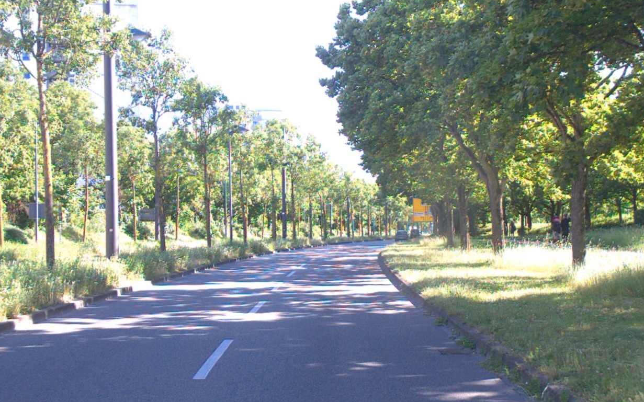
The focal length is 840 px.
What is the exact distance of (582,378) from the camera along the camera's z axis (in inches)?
294

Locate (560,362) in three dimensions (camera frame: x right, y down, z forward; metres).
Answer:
(2.39, 1.53, 8.41)

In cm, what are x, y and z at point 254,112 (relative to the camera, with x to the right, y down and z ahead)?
(-390, -485, 4885)

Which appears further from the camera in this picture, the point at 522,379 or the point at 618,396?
the point at 522,379

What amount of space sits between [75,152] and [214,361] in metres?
41.6

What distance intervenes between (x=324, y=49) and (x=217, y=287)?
43.5ft

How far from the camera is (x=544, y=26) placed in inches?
373

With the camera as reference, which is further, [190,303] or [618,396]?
[190,303]

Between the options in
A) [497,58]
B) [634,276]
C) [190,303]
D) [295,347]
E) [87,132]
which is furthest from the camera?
[87,132]

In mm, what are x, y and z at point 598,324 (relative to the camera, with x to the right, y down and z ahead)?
(3525, 1505, 10746)

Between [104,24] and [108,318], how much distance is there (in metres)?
7.42

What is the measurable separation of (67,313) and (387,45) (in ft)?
52.7

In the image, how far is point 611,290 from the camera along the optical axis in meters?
15.0

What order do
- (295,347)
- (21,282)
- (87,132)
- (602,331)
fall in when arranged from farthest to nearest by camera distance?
(87,132) > (21,282) > (295,347) > (602,331)

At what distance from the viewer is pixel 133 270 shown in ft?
71.9

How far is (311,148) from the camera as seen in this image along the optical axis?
6680 centimetres

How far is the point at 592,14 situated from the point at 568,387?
5.15m

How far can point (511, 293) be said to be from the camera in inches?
647

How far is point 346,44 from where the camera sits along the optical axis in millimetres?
31839

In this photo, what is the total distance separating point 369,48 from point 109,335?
19.5 meters

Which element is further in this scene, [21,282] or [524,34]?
[21,282]

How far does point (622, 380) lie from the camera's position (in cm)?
713

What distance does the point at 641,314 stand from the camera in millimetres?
11582
